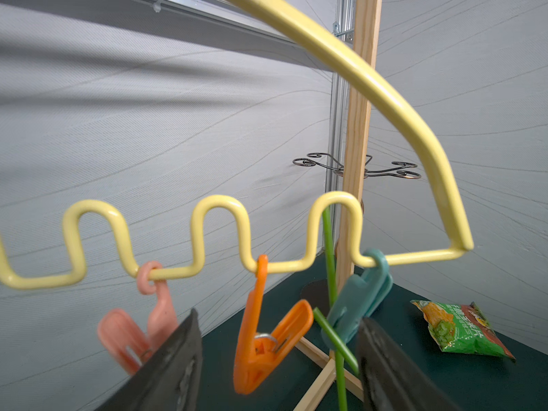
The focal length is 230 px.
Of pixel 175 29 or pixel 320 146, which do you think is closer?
pixel 175 29

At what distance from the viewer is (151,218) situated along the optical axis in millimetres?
390

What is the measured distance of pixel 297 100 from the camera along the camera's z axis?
22.09 inches

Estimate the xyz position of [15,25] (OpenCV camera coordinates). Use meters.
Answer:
(-0.273, -0.179, 0.245)

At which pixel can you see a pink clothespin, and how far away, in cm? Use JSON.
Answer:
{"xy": [121, 333], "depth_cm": 9.2}

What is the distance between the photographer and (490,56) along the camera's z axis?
1.410ft

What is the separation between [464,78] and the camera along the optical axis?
466 millimetres

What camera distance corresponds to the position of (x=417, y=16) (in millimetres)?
496

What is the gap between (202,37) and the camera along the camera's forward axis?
374mm

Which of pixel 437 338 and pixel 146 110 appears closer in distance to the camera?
pixel 146 110

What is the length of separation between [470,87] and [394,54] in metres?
0.185

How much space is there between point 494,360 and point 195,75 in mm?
732

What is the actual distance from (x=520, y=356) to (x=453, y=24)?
2.084ft

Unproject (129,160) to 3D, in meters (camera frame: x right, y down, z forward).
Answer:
(-0.215, -0.064, 0.347)

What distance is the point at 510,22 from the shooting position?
40.0 centimetres

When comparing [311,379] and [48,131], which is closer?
[48,131]

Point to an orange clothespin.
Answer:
[261,356]

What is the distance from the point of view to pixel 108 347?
9.2 cm

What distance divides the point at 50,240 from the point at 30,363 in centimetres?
15.6

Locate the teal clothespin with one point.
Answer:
(364, 295)
